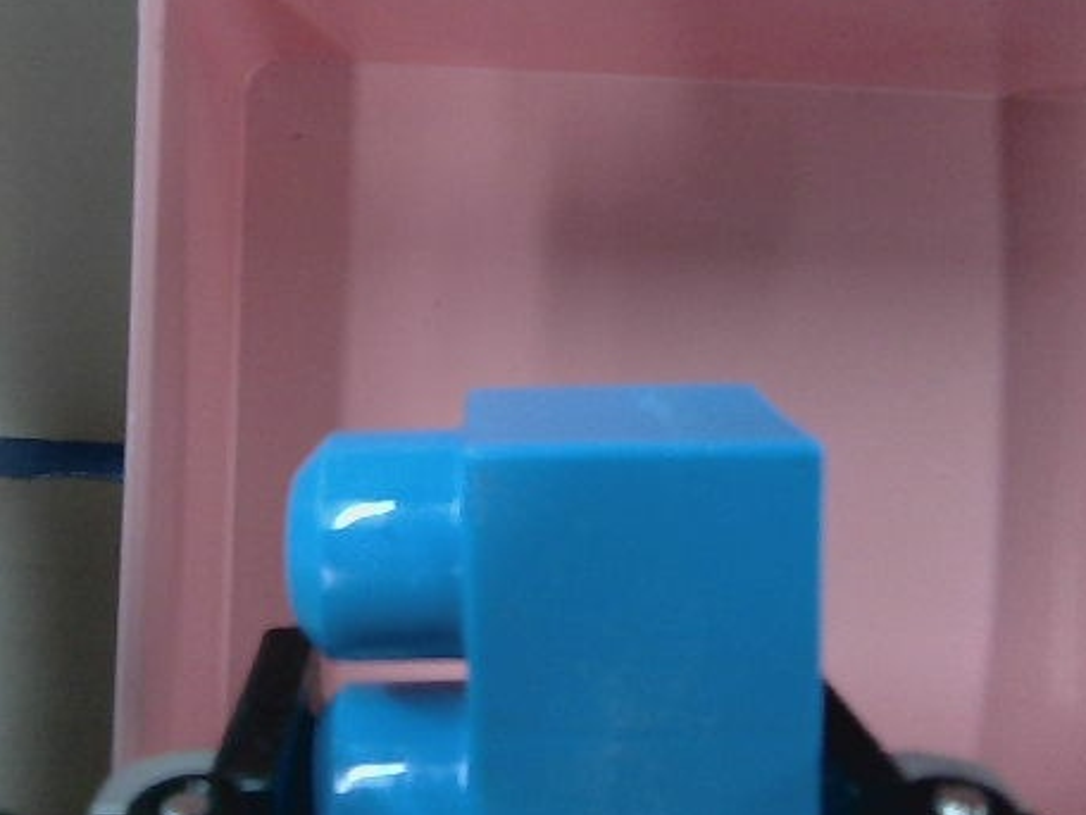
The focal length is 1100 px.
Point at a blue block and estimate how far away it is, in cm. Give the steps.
Position in the image: (610, 546)
Opposite edges: (301, 616), (818, 616)
Size in the image = 818 - 301 = 517 px
True size: about 5.7 cm
Distance from the camera = focal length * true size / size in the image = 1100 * 5.7 / 517 = 12.1 cm
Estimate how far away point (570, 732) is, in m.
0.119
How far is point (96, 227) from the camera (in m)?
0.267
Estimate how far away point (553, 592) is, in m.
0.117
